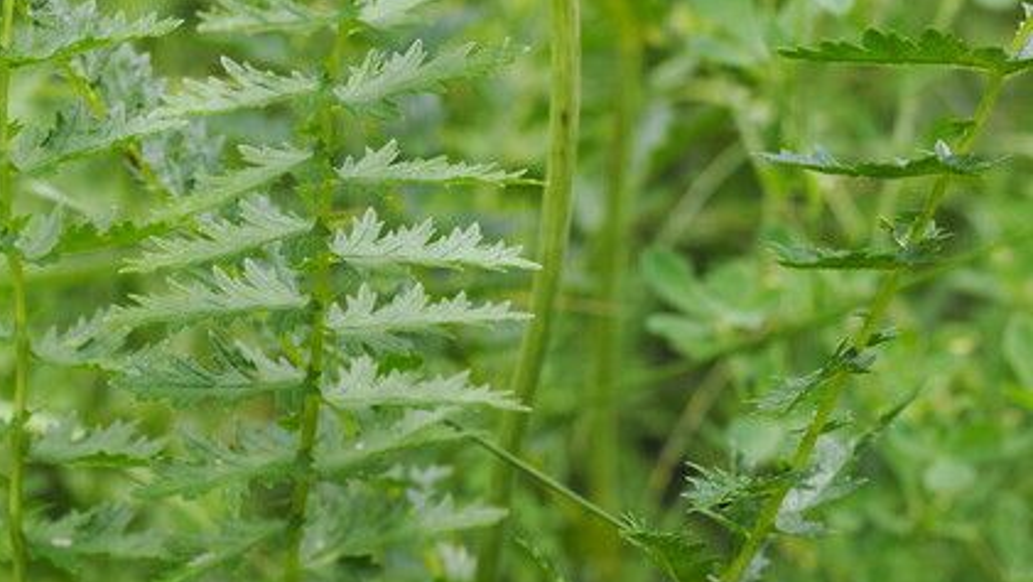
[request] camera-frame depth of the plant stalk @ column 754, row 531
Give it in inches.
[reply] approx. 15.8 inches
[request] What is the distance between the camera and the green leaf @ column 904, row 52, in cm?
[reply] approx. 36.8 centimeters
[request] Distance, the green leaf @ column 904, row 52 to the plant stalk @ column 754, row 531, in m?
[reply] approx. 0.074 meters
